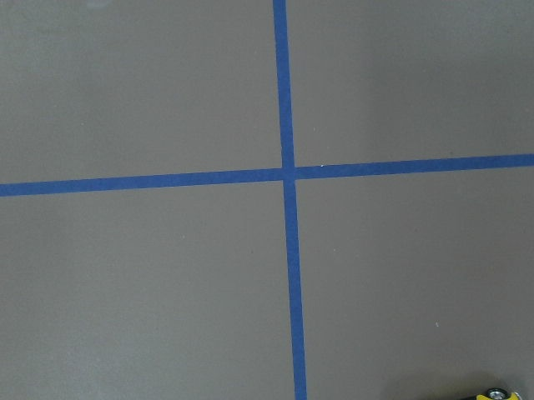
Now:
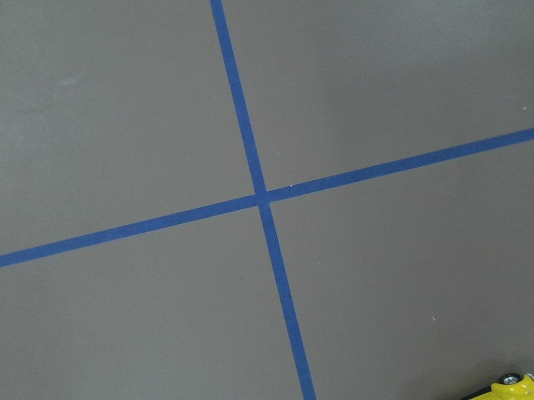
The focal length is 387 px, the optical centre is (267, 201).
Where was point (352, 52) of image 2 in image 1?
[417, 28]
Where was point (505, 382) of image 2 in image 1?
[491, 395]
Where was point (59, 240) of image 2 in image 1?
[69, 179]
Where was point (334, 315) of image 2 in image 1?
[339, 303]
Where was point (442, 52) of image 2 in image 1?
[515, 48]
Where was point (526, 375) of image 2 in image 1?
[513, 393]
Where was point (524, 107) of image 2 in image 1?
out of view
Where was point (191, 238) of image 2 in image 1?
[207, 202]
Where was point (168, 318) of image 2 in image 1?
[172, 278]
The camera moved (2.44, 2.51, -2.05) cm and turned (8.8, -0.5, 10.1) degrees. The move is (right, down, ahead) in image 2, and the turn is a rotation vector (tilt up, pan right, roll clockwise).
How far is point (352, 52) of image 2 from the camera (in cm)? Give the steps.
In image 1: (417, 28)
Lens distortion: small
Without the rotation = (417, 28) rotated by (-8.8, 0.5, -10.1) degrees = (386, 73)
Shift in x = 386 - 352 = 34 px
Pixels from centre = 386 - 267 = 119 px
Depth = (focal length · move right - pixels from centre · move ahead) / shift = (387 · 2.44 - 119 · (-2.05)) / 34 = (944.28 - (-243.95)) / 34 = 1188.23 / 34 = 34.9 cm
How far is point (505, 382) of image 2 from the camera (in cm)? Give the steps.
In image 1: (491, 395)
Lens distortion: small
Without the rotation = (491, 395) rotated by (-8.8, 0.5, -10.1) degrees = (554, 429)
Shift in x = 554 - 505 = 49 px
Pixels from centre = 554 - 267 = 287 px
Depth = (focal length · move right - pixels from centre · move ahead) / shift = (387 · 2.44 - 287 · (-2.05)) / 49 = (944.28 - (-588.35)) / 49 = 1532.63 / 49 = 31.3 cm
